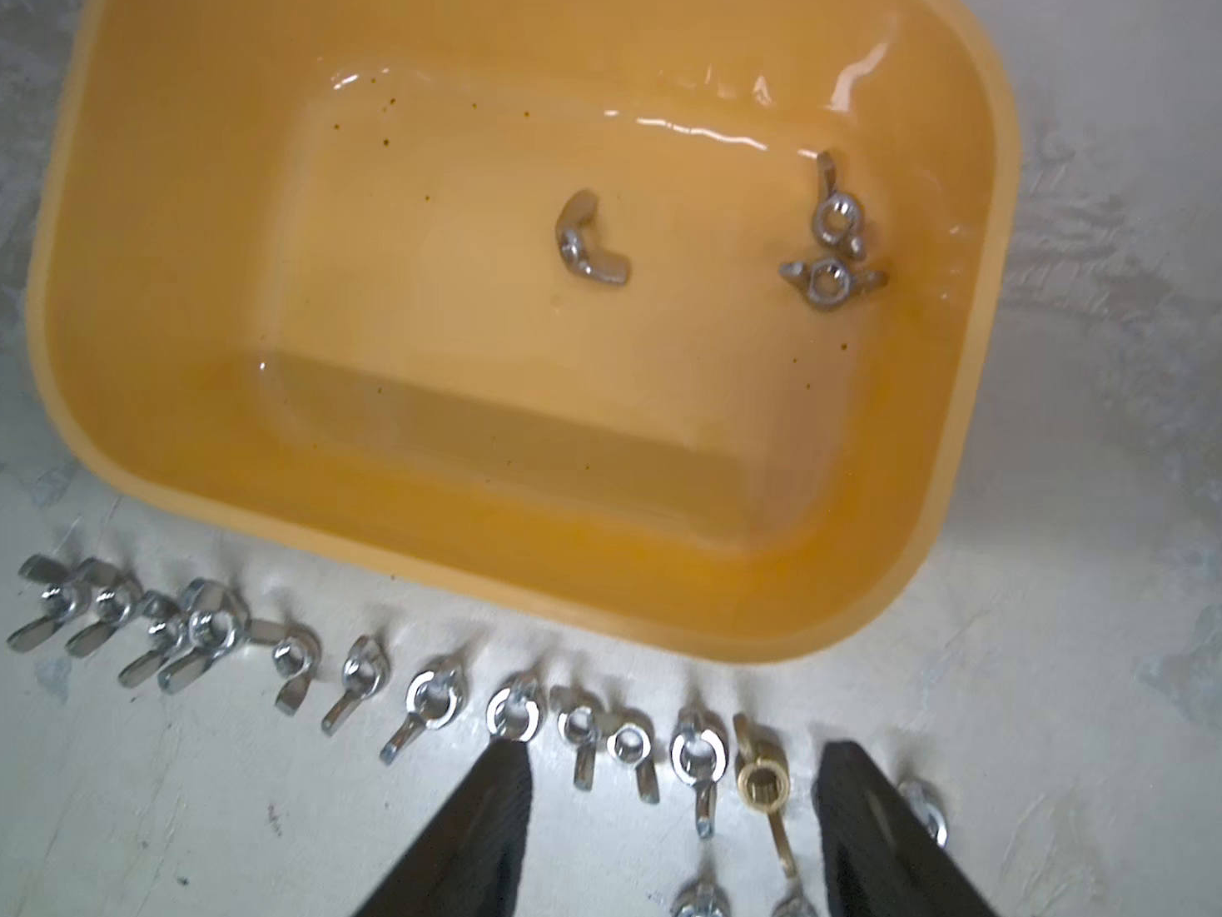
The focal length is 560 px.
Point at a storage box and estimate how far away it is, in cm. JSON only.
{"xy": [170, 327], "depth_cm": 18.1}
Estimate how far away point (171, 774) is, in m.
0.222
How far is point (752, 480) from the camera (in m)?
0.200
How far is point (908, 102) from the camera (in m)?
0.156
